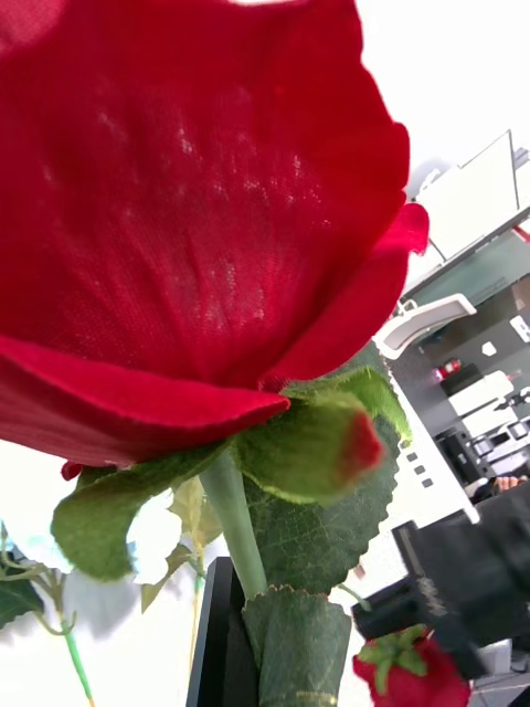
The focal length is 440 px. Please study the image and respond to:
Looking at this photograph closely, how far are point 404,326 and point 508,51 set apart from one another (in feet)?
5.284

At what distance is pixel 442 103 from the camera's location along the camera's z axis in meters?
2.555

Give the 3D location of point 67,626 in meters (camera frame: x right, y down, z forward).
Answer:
(-0.130, 0.182, 0.285)

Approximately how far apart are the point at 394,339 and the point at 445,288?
3.584 feet

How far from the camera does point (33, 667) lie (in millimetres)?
260

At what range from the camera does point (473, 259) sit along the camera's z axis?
3.391m

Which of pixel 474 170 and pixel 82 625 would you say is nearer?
pixel 82 625

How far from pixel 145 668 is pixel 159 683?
1.6cm

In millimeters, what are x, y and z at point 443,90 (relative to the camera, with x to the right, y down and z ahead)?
(1053, -1541, 2500)

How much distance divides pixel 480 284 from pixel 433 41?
173.5 cm

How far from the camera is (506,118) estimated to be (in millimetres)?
2633

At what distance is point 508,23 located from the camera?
2279mm

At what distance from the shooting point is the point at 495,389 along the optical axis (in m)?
3.441

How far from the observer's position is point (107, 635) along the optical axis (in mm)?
301

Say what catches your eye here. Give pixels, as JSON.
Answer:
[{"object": "velvety petals", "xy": [198, 198]}, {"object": "serrated plastic leaf", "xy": [316, 519]}]

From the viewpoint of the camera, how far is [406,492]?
30.45 inches

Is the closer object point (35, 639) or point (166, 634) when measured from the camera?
point (35, 639)
